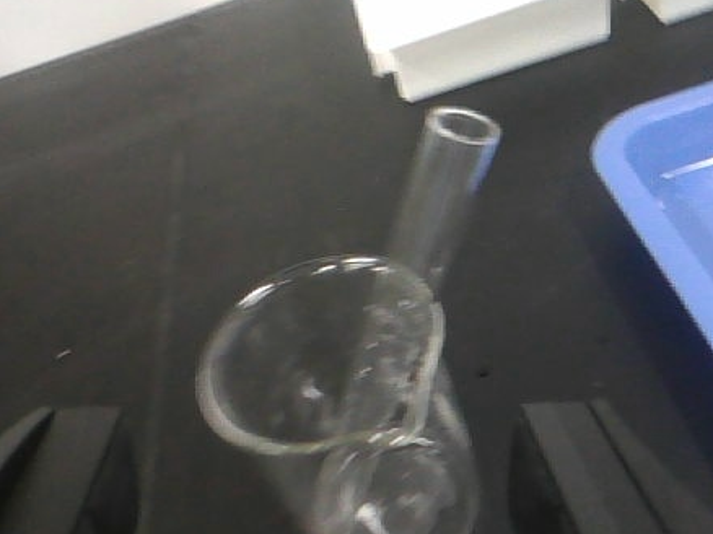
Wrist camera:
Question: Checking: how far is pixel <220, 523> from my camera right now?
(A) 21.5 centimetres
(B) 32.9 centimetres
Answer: (B) 32.9 centimetres

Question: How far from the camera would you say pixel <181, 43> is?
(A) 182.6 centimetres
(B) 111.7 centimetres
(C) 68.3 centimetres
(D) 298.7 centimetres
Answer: (C) 68.3 centimetres

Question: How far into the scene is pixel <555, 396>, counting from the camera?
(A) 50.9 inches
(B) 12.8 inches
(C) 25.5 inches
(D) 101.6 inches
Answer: (B) 12.8 inches

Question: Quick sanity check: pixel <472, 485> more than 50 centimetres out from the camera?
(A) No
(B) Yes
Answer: (A) No

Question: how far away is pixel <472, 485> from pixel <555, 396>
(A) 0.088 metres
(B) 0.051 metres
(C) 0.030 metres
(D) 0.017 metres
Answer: (B) 0.051 metres

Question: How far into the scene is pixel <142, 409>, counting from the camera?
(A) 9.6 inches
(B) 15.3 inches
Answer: (B) 15.3 inches

